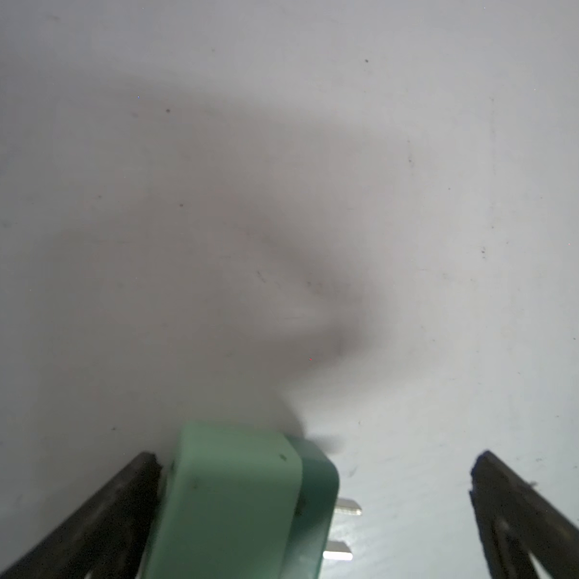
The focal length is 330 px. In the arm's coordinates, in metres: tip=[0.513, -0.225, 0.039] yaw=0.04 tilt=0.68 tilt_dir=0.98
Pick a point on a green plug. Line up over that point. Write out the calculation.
Green plug: pixel (243, 501)
Where the gripper would land: (310, 470)
Error right in the picture ≈ -0.021 m
Error up in the picture ≈ 0.000 m
Picture right, in the arm's axes = (cos(yaw), sin(yaw)) = (cos(0.04), sin(0.04)) = (0.999, 0.040)
Picture up, in the arm's axes = (-sin(yaw), cos(yaw)) = (-0.040, 0.999)
Move = error right * picture right + error up * picture up = -0.021 * (0.999, 0.040) + 0.000 * (-0.040, 0.999) = (-0.021, -0.001) m
Target = tip + move = (0.513, -0.225) + (-0.021, -0.001) = (0.492, -0.226) m
Distance to move = sqrt((-0.021)^2 + (-0.001)^2) = 0.021 m
Already lined up (within 0.02 m)? 0.021 >= 0.02, so no
